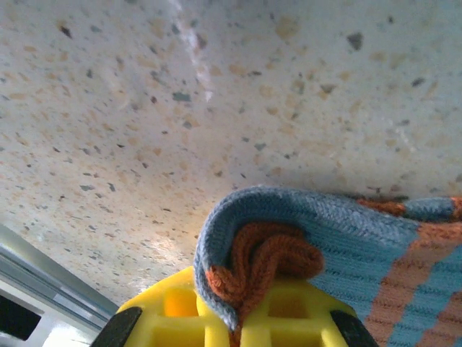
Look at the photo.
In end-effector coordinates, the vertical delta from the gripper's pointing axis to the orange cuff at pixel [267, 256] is 2.2 cm up.
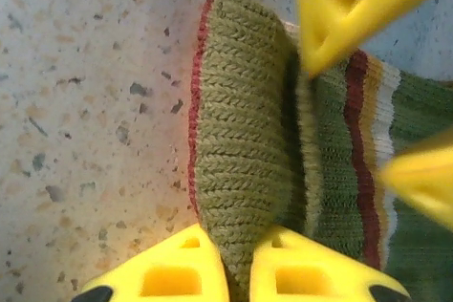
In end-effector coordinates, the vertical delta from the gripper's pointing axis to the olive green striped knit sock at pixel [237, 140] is 2.8 cm up.
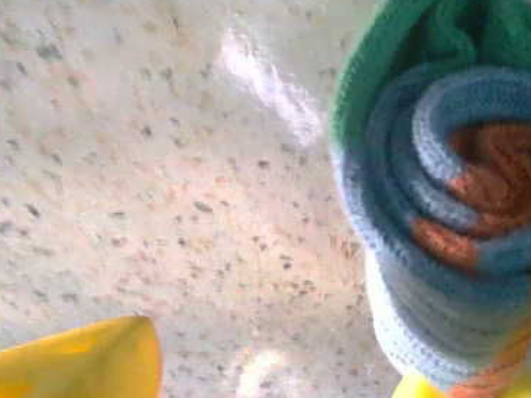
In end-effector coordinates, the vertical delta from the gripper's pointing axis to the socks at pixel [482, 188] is 3.2 cm up.
